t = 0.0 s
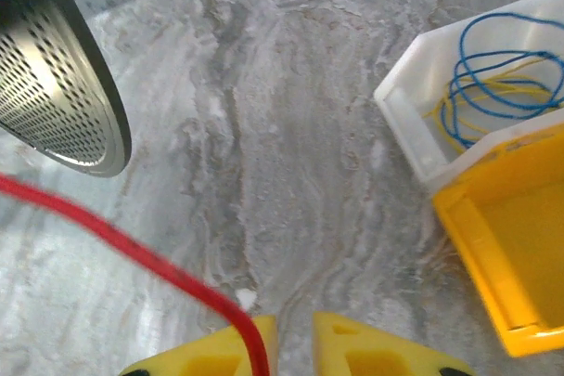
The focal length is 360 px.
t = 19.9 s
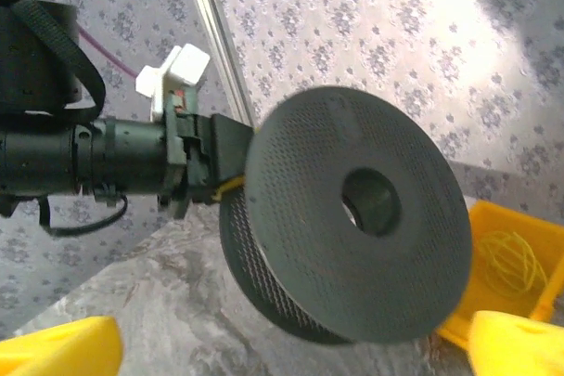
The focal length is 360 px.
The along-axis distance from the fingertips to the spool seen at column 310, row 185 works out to 15 centimetres.
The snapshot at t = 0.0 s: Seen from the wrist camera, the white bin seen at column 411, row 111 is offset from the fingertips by 10 centimetres to the right.
